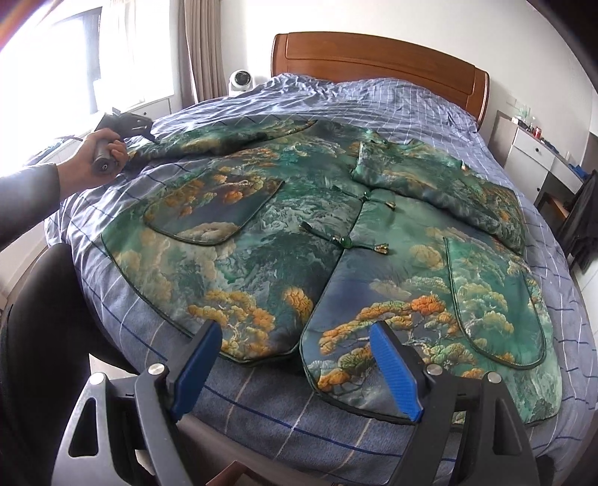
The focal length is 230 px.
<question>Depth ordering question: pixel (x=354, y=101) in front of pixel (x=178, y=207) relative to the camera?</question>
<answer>No</answer>
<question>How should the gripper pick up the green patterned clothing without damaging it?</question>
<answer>Gently, by a fabric edge, avoiding the fastenings.</answer>
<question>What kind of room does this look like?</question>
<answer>It looks like a bedroom with a window on the left.</answer>
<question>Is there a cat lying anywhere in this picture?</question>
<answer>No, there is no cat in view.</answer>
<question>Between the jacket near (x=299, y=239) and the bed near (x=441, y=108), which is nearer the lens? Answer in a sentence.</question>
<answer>The jacket is in front.</answer>
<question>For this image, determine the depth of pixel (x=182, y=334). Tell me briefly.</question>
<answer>Somewhere near 7.0 in.</answer>
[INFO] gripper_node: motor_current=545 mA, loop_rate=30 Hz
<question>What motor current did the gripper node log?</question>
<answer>545 mA</answer>
